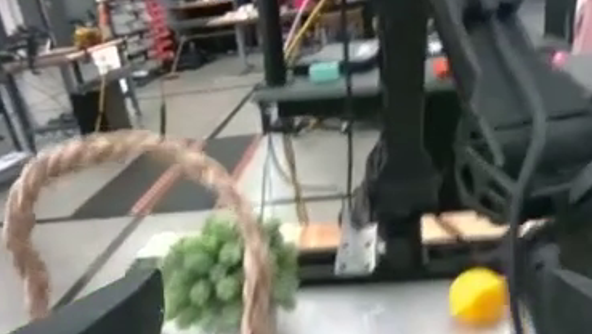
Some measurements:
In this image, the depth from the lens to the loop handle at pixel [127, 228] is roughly 2.836m.
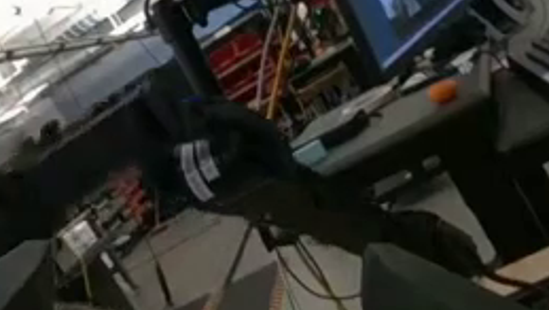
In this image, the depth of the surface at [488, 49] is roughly 1.361m.
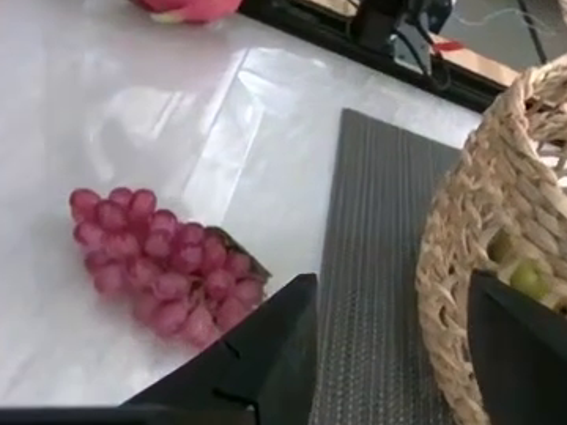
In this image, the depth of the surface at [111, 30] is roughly 0.515m.
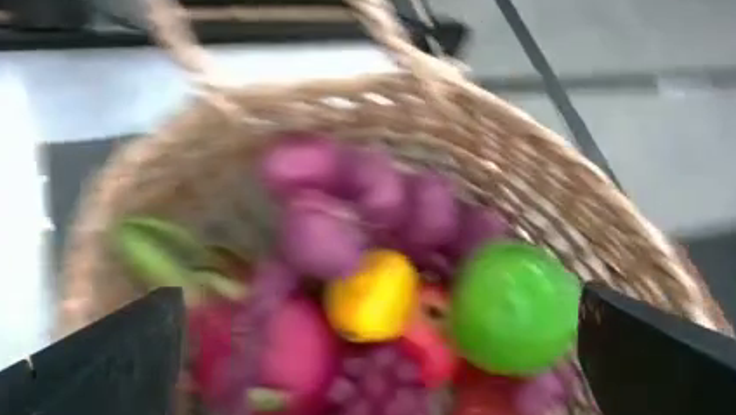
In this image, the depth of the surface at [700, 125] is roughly 2.038m.
